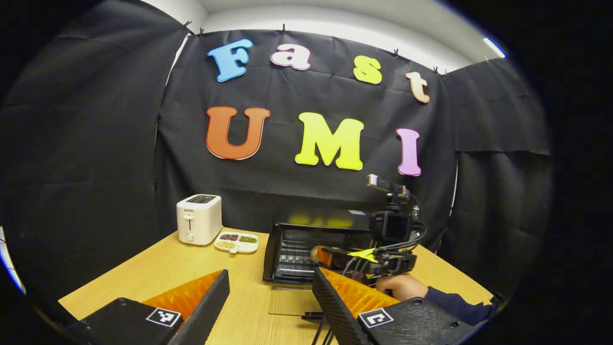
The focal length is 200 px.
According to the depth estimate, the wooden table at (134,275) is 233 mm from the camera.
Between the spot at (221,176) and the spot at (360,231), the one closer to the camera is the spot at (360,231).
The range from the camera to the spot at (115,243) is 429 mm.
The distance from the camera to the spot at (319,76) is 875 mm.
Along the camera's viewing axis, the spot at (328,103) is 879 mm out.
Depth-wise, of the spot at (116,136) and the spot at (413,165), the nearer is the spot at (116,136).
